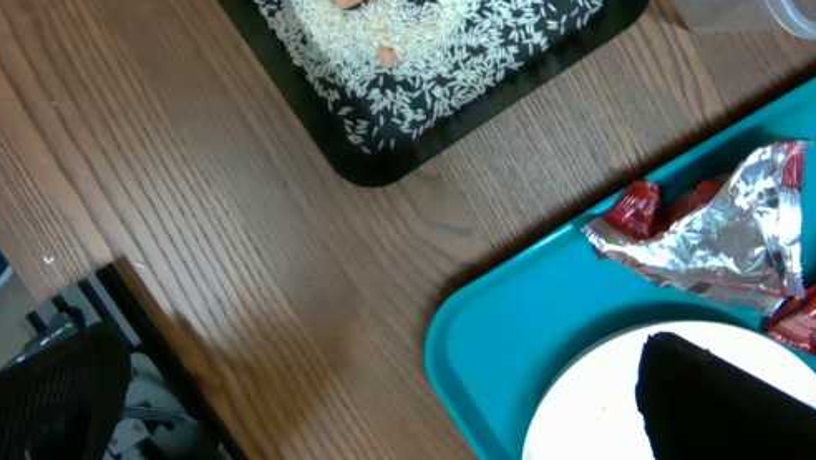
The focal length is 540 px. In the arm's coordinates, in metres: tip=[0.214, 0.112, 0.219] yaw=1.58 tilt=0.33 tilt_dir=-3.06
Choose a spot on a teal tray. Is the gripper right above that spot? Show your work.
Teal tray: at (558, 299)
Spot straight below the gripper: (391, 175)
Error right in the image ~ 0.101 m
Error up in the image ~ -0.076 m
Image right, in the arm's axes = (cos(yaw), sin(yaw)) = (cos(1.58), sin(1.58)) = (-0.009, 1.000)
Image up, in the arm's axes = (-sin(yaw), cos(yaw)) = (-1.000, -0.009)
Move = error right * image right + error up * image up = 0.101 * (-0.009, 1.000) + (-0.076) * (-1.000, -0.009) = (0.075, 0.102) m
Target = tip + move = (0.214, 0.112) + (0.075, 0.102) = (0.289, 0.214) m
Distance to move = sqrt(0.075**2 + 0.102**2) = 0.127 m
Lined up (within 0.02 m)? 0.127 >= 0.02, so no
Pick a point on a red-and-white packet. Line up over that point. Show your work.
Red-and-white packet: at (798, 326)
Spot straight below the gripper: (391, 175)
Error right in the image ~ 0.233 m
Error up in the image ~ -0.082 m
Image right, in the arm's axes = (cos(yaw), sin(yaw)) = (cos(1.58), sin(1.58)) = (-0.009, 1.000)
Image up, in the arm's axes = (-sin(yaw), cos(yaw)) = (-1.000, -0.009)
Move = error right * image right + error up * image up = 0.233 * (-0.009, 1.000) + (-0.082) * (-1.000, -0.009) = (0.080, 0.234) m
Target = tip + move = (0.214, 0.112) + (0.080, 0.234) = (0.294, 0.346) m
Distance to move = sqrt(0.080**2 + 0.234**2) = 0.247 m
Already lined up (within 0.02 m)? 0.247 >= 0.02, so no
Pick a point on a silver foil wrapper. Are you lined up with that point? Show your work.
Silver foil wrapper: at (723, 254)
Spot straight below the gripper: (391, 175)
Error right in the image ~ 0.183 m
Error up in the image ~ -0.039 m
Image right, in the arm's axes = (cos(yaw), sin(yaw)) = (cos(1.58), sin(1.58)) = (-0.009, 1.000)
Image up, in the arm's axes = (-sin(yaw), cos(yaw)) = (-1.000, -0.009)
Move = error right * image right + error up * image up = 0.183 * (-0.009, 1.000) + (-0.039) * (-1.000, -0.009) = (0.037, 0.183) m
Target = tip + move = (0.214, 0.112) + (0.037, 0.183) = (0.251, 0.295) m
Distance to move = sqrt(0.037**2 + 0.183**2) = 0.187 m
Lined up (within 0.02 m)? 0.187 >= 0.02, so no
